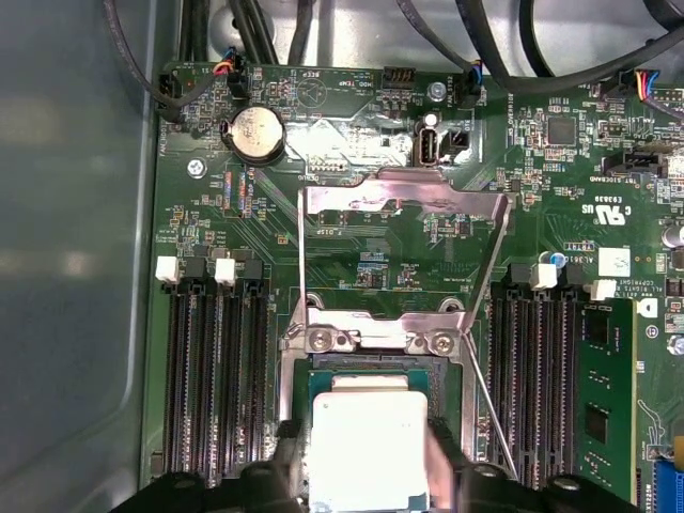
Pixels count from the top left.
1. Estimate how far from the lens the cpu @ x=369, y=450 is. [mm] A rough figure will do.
154
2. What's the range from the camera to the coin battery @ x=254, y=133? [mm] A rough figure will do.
163
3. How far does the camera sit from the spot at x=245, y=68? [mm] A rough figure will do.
161
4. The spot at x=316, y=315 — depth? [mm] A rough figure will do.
163
